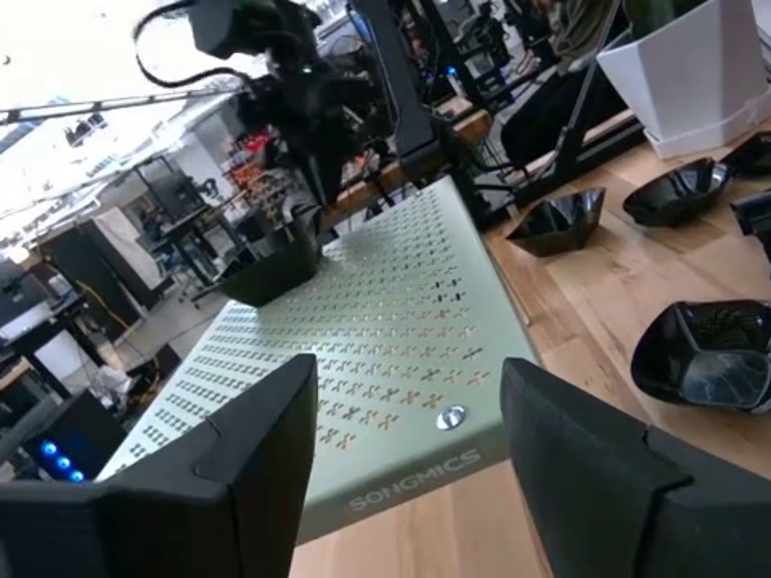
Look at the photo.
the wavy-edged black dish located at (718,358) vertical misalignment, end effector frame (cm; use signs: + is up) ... -8.0
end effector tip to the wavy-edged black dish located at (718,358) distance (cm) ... 26.3
